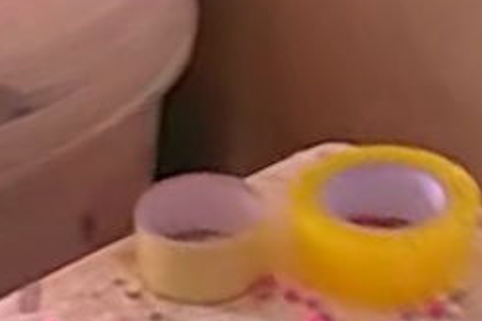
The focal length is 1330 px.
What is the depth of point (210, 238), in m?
0.875
